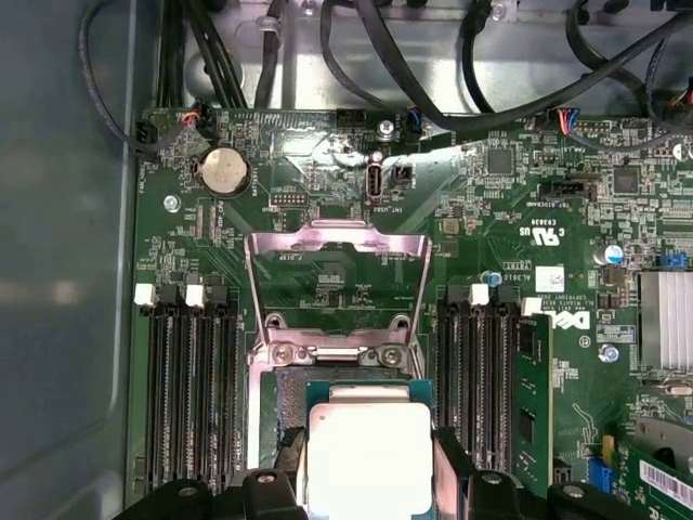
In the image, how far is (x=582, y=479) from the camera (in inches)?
7.38

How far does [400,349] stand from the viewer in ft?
0.605

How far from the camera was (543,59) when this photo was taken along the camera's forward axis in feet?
0.691

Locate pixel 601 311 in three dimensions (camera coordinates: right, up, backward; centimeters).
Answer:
(11.5, -2.1, -19.2)

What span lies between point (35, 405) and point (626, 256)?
0.237 m

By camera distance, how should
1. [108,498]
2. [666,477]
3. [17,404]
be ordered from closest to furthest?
[17,404], [666,477], [108,498]

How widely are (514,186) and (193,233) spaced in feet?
0.479

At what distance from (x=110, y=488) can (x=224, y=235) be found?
4.56 inches

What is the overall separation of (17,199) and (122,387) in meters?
0.092

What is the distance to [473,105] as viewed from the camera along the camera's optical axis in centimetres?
20.8

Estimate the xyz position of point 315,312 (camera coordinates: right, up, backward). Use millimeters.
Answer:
(-13, -21, -190)

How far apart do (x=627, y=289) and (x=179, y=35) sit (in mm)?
245

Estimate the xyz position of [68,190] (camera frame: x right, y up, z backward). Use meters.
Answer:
(-0.096, 0.026, -0.147)

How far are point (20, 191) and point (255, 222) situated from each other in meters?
0.087

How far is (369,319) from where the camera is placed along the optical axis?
0.622 ft

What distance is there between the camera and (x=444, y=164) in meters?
0.194

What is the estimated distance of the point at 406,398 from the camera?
15.3cm

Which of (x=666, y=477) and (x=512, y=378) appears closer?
(x=666, y=477)

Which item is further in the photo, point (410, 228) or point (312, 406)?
point (410, 228)

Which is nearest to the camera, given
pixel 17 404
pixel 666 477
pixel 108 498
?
pixel 17 404

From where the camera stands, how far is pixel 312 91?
0.209m

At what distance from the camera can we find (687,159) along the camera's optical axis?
19.5 cm

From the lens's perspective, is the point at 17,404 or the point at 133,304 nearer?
the point at 17,404
